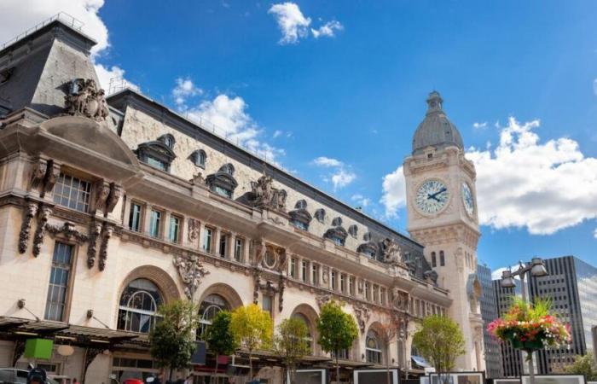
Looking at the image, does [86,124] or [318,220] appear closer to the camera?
[86,124]

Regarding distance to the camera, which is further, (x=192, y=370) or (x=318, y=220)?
(x=318, y=220)

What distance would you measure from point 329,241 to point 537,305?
38149 millimetres

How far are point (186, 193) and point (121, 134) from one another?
628 cm

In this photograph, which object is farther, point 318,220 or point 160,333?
point 318,220

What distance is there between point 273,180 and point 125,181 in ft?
73.2

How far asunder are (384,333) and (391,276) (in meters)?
6.61

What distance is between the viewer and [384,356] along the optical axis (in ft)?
227

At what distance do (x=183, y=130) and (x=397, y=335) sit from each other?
1425 inches

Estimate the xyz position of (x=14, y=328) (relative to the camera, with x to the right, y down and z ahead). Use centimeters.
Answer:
(-1459, 700, 3164)

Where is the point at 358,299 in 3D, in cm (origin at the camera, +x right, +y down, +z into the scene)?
(641, 1141, 6556)

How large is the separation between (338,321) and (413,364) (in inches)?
1093

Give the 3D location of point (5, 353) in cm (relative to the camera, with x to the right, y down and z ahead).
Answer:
(-1582, 873, 3322)

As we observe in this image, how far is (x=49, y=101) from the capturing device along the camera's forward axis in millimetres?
39438

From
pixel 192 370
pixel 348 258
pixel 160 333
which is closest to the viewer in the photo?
pixel 160 333

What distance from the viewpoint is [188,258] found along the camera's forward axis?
45094 mm

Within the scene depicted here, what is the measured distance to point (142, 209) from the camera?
4319 centimetres

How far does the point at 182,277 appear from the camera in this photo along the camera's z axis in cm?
4406

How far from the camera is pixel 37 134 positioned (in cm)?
3550

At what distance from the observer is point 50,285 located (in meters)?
35.8

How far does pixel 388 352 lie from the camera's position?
6912 centimetres

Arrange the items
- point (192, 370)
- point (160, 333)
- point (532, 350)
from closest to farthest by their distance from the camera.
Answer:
point (532, 350) < point (160, 333) < point (192, 370)

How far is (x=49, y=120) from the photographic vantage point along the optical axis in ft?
119
